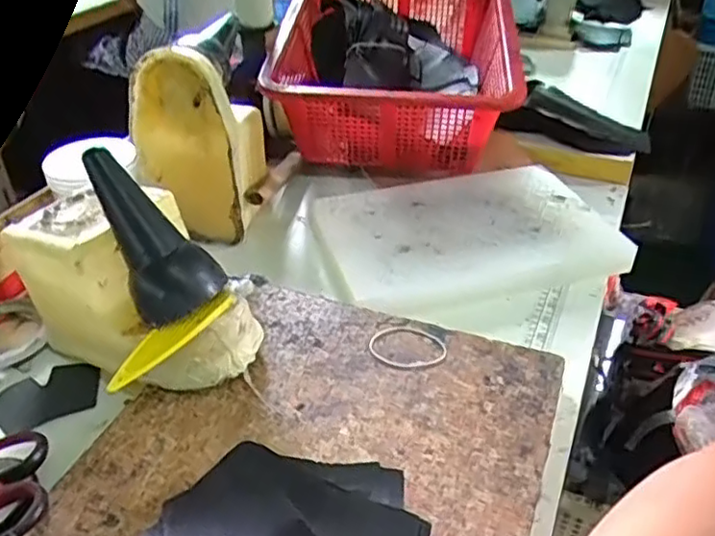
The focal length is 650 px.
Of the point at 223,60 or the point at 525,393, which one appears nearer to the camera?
the point at 525,393

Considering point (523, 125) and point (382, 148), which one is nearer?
point (382, 148)

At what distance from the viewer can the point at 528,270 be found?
64.7 centimetres

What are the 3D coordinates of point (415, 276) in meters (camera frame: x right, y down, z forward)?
(0.056, 0.008, 0.626)

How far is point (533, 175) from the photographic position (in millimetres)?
774

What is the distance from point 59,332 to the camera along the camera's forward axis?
1.805ft

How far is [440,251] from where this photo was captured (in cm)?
65.1

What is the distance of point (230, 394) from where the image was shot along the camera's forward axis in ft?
1.623

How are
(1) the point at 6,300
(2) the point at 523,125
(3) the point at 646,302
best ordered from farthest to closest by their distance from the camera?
(3) the point at 646,302 > (2) the point at 523,125 > (1) the point at 6,300

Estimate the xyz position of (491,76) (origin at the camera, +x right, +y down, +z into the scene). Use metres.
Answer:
(0.169, -0.242, 0.826)

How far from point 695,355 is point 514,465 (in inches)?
20.36

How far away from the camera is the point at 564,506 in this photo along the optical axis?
0.848m

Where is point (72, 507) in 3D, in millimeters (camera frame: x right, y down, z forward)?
(-183, 154, 419)

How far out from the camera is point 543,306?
0.625 m

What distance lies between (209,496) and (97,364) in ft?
0.664

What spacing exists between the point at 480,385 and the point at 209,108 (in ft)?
1.181

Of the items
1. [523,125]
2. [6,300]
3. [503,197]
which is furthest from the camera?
[523,125]

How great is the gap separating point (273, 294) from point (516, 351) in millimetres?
219

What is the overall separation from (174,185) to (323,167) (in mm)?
196

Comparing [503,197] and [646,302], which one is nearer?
[503,197]

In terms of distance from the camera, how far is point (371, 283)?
0.613 meters

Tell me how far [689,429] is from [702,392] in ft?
0.279

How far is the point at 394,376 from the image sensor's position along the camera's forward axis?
20.21 inches
